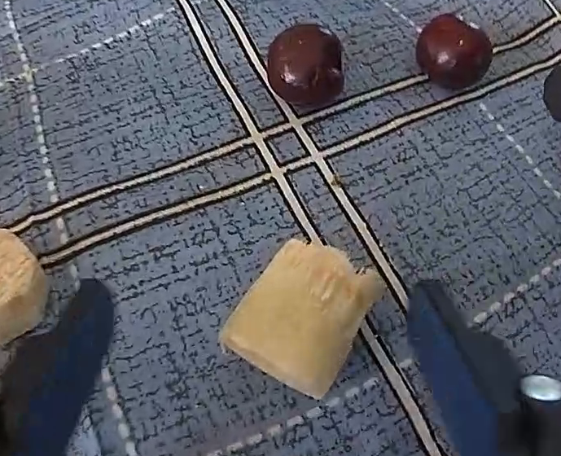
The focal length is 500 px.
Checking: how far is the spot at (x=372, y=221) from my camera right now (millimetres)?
It's roughly 155 millimetres from the lens.
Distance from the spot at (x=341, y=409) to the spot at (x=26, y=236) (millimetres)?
109 millimetres or so.
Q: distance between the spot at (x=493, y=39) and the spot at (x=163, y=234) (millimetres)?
Roughly 162 millimetres in a straight line.
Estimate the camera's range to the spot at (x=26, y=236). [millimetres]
Looks like 147 millimetres.
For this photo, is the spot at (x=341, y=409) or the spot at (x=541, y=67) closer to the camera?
The spot at (x=341, y=409) is closer to the camera.
